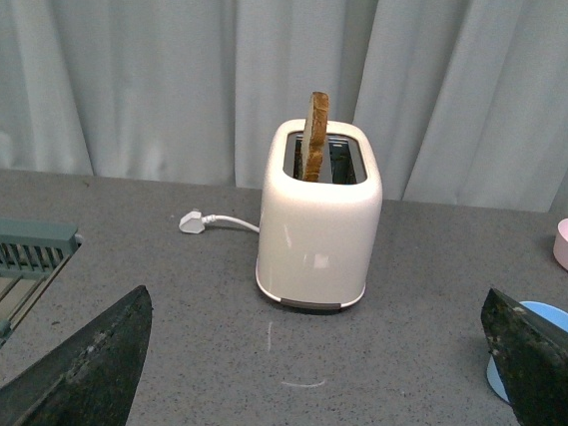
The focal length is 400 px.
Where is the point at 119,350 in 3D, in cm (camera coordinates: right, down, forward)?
(-3.4, 2.8, 8.0)

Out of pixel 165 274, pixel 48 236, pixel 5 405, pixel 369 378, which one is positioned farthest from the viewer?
pixel 48 236

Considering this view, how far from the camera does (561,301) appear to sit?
0.528 metres

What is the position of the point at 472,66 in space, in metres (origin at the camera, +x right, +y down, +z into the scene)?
(0.277, -0.215, 0.594)

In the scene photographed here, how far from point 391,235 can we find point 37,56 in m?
0.634

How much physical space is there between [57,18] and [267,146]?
1.249 ft

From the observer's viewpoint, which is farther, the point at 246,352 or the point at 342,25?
the point at 342,25

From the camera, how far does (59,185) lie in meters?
0.713

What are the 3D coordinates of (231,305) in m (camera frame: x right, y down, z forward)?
(-0.064, 0.113, 0.480)

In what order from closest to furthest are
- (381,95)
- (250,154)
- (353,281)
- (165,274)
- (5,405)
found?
1. (5,405)
2. (353,281)
3. (165,274)
4. (381,95)
5. (250,154)

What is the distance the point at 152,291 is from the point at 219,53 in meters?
0.387

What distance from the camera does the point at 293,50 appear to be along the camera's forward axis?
2.029 feet

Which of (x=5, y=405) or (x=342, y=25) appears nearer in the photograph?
(x=5, y=405)

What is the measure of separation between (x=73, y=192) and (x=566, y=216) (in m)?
0.886

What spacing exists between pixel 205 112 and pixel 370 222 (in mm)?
391

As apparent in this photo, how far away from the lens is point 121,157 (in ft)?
2.426

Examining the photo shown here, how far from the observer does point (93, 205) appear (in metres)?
0.663

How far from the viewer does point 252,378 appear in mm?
398

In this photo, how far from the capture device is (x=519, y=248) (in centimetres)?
62.8

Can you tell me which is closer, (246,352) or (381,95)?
(246,352)

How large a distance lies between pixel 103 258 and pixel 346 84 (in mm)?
459

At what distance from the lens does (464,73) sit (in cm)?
59.9

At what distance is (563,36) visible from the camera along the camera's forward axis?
0.577 meters
